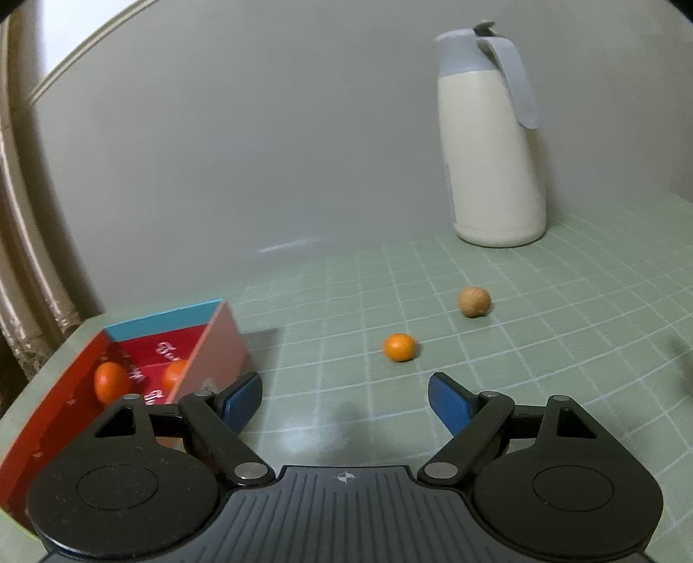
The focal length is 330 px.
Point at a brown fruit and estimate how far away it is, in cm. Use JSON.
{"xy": [474, 302], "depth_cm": 25.3}
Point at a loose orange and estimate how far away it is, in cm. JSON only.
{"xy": [401, 347], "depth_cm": 23.4}
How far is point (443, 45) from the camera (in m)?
0.28
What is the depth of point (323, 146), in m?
0.44
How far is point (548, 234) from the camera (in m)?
0.37
